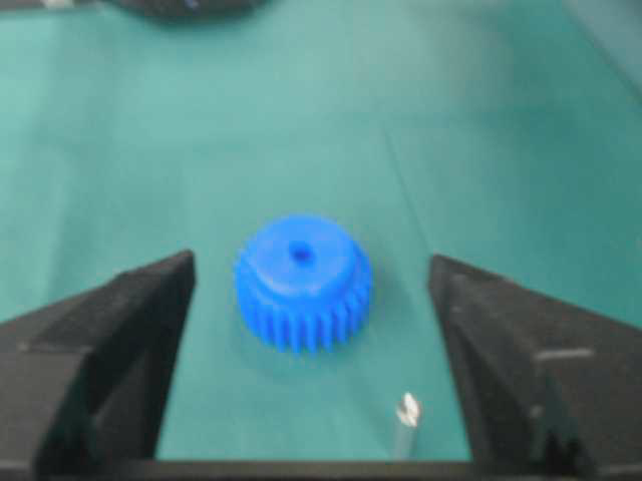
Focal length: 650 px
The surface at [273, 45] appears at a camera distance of 59cm.
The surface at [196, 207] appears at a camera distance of 45cm.
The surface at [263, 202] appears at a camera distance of 45cm.
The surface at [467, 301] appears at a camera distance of 13cm.
